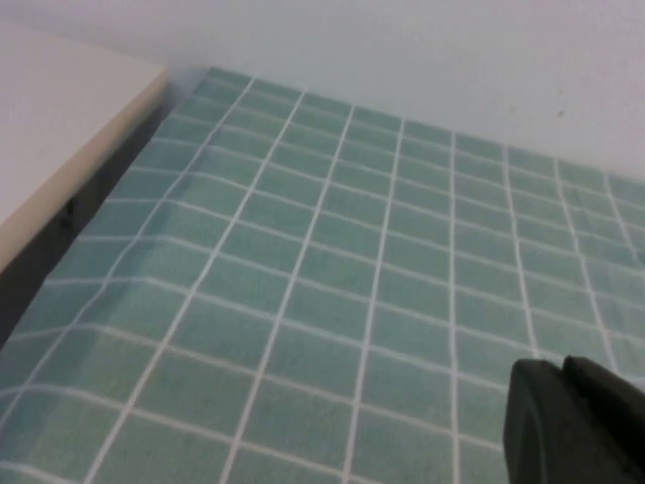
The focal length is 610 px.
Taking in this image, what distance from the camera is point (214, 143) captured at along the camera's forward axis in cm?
46.0

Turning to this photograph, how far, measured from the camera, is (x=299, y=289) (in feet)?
1.142

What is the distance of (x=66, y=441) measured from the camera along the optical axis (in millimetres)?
244

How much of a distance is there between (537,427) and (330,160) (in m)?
0.402

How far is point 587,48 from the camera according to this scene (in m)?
0.522

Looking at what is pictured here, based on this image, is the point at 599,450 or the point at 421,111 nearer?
the point at 599,450

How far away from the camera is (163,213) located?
37.7 cm

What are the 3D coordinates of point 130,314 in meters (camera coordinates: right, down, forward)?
(-0.096, 0.033, 0.304)

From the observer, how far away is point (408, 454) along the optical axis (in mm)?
276

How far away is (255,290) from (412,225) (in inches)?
5.63

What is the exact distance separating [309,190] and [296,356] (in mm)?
163

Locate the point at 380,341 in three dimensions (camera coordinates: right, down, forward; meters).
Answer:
(0.030, 0.050, 0.330)

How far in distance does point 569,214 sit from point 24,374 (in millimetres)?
411

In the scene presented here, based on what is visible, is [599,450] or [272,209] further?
[272,209]

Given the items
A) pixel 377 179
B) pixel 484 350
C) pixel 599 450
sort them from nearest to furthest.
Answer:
pixel 599 450 < pixel 484 350 < pixel 377 179

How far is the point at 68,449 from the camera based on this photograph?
0.242 m

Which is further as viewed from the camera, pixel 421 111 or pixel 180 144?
pixel 421 111

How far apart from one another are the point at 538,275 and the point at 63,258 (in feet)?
0.976

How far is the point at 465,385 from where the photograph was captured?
31.8cm

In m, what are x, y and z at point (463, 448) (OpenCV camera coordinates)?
(0.064, 0.093, 0.286)

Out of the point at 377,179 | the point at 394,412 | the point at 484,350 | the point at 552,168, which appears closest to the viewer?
the point at 394,412

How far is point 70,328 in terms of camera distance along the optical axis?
0.290 meters

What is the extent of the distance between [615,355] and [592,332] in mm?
19
